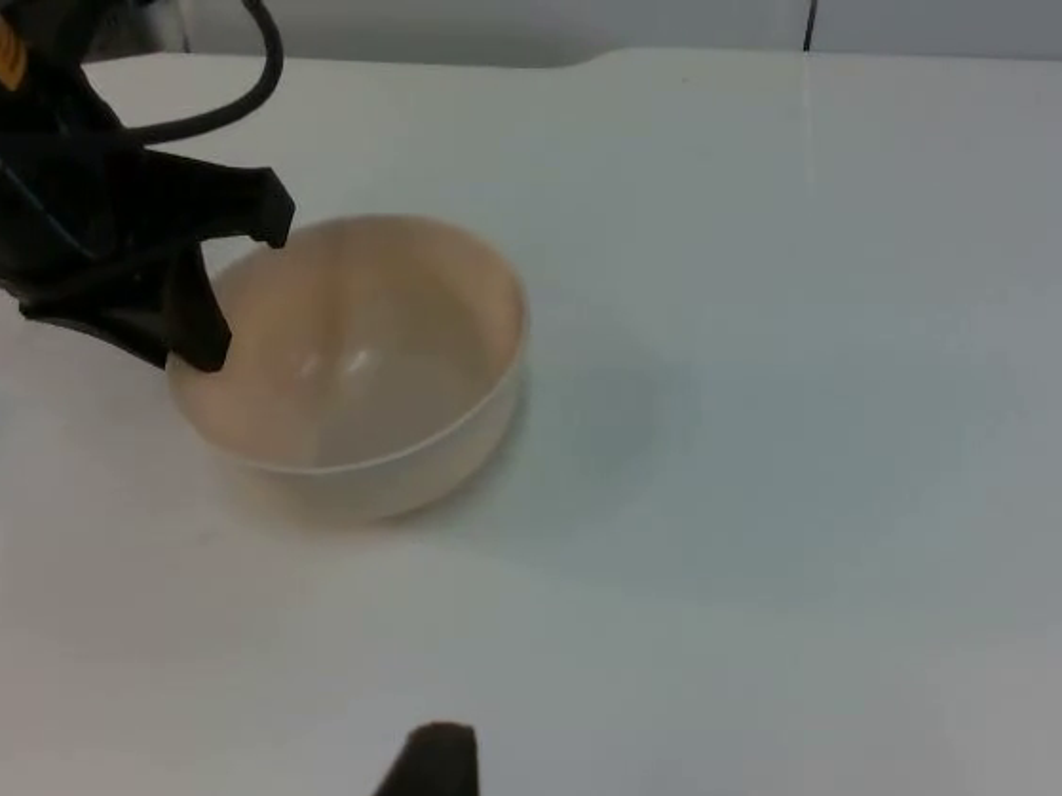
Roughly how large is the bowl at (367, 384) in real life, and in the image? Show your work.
Real size ≈ 13.1 cm
Edges: (223, 273), (504, 432)
Size in pixels = sqrt((504 - 223)^2 + (432 - 273)^2) = 323 px
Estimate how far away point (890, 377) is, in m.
0.540
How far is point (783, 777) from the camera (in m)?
0.413
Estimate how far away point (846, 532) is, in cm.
48.2
